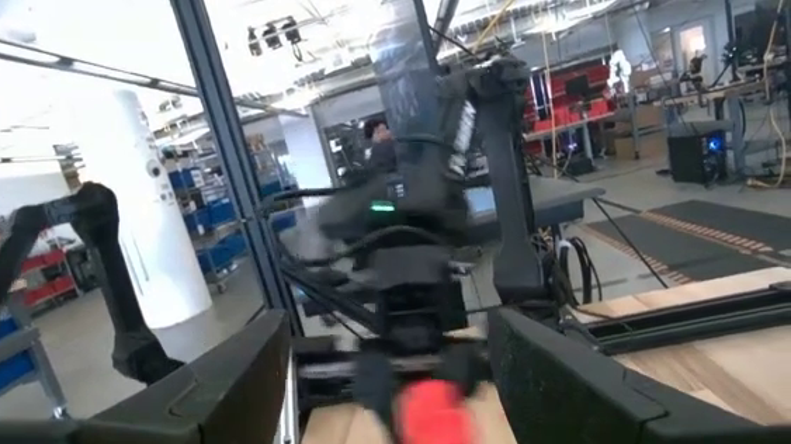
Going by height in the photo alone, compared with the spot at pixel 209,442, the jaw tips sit higher.
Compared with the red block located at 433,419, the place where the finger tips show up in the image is higher.
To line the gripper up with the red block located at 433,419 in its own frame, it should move 4.4 cm right and 14.5 cm down.
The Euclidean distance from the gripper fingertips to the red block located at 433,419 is 20.3 cm.
